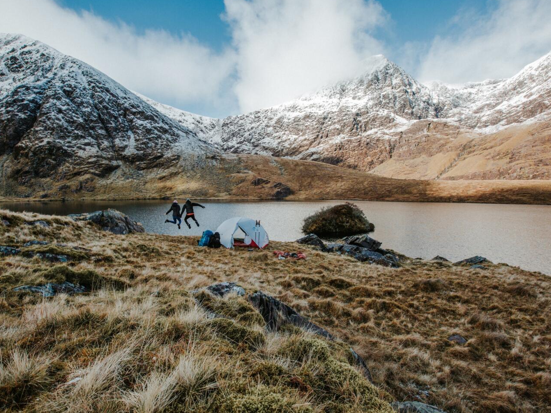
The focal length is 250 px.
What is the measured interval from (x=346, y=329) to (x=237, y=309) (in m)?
4.20

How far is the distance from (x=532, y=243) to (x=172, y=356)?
37666 mm

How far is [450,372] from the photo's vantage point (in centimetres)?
590

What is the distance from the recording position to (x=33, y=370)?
2159 mm

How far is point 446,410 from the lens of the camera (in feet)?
15.8

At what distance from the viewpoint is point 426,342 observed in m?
7.14

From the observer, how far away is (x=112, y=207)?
210 feet

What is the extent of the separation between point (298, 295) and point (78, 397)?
837 cm

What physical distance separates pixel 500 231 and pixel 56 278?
4476cm

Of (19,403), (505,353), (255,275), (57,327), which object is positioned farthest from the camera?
(255,275)

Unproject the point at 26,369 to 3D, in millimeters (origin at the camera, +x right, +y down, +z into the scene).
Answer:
(-2323, 1520, 2132)

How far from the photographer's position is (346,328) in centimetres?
767

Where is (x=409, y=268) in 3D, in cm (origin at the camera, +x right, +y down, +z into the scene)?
(803, 383, 1612)

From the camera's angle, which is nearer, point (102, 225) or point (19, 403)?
point (19, 403)

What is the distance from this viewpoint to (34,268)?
628cm

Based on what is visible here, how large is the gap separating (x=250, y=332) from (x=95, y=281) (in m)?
5.20

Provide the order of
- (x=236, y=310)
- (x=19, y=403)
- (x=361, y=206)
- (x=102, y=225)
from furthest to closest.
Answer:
(x=361, y=206) > (x=102, y=225) > (x=236, y=310) > (x=19, y=403)

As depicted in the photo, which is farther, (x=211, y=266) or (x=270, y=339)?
(x=211, y=266)

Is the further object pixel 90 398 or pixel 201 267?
pixel 201 267

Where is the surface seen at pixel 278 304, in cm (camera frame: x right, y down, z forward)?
(3, 241, 613)

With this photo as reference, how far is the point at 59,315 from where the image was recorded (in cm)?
329

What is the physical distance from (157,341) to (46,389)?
110cm

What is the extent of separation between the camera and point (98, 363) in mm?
2343
